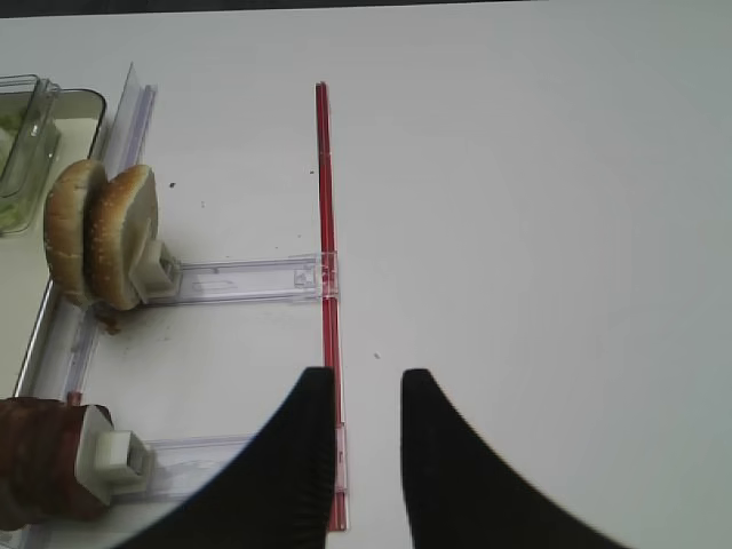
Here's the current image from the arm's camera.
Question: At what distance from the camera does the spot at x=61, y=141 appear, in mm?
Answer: 424 millimetres or so.

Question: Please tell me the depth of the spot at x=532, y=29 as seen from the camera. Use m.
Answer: Somewhere near 0.519 metres.

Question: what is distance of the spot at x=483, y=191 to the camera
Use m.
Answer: Depth: 0.402 metres.

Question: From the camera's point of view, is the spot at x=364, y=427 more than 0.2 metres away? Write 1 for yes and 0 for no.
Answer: 1

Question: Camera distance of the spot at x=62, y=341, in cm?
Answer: 32.8 centimetres from the camera.

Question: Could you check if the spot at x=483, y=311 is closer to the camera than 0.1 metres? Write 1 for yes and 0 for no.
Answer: 0

